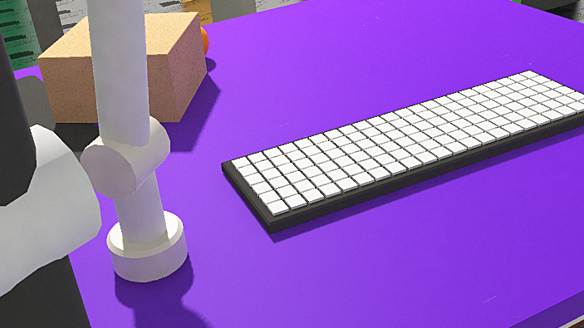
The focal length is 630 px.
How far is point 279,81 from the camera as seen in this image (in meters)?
0.891

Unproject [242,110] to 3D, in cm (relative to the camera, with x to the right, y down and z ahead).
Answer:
(-6.4, -7.0, 82.1)

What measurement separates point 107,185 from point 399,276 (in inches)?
10.01

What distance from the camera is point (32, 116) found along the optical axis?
0.850 metres

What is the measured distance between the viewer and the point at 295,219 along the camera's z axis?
0.599 m

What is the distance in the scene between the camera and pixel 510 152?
691 mm

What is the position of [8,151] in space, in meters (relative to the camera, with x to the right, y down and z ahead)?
(-0.133, -0.006, 0.290)

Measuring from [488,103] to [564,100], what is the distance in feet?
0.279

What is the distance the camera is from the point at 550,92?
0.766m

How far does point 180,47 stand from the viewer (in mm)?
807

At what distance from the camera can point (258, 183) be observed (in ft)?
2.101

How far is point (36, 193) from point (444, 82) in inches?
25.47

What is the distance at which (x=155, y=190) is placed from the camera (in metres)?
0.530

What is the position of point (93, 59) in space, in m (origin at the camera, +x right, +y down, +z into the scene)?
(-0.146, -0.077, 0.454)

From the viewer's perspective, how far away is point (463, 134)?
0.697 m
